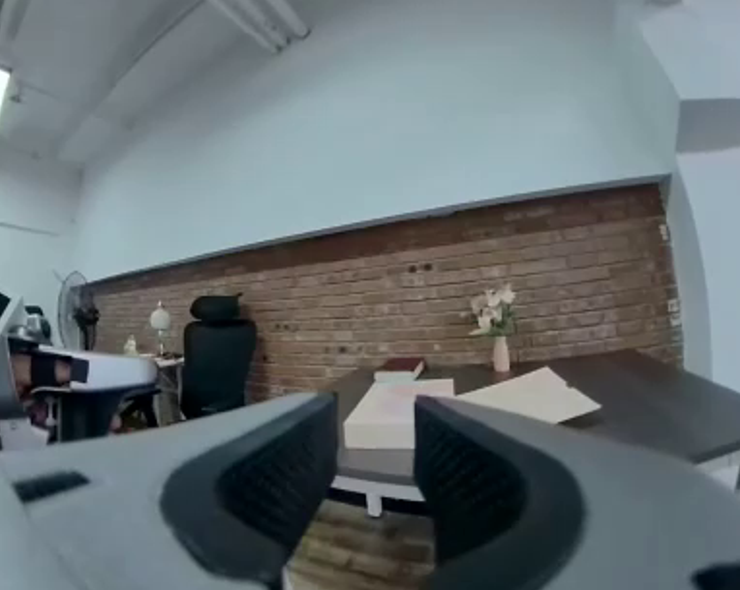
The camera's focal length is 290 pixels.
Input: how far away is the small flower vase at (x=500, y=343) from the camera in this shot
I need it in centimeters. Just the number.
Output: 106.0
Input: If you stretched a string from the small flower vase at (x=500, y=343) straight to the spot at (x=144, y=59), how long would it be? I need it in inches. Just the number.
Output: 127.6
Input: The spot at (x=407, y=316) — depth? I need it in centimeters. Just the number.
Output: 131.6
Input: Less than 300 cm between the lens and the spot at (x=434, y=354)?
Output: Yes
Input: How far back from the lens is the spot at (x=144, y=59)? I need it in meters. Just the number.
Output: 1.600
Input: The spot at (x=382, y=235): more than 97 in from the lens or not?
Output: No
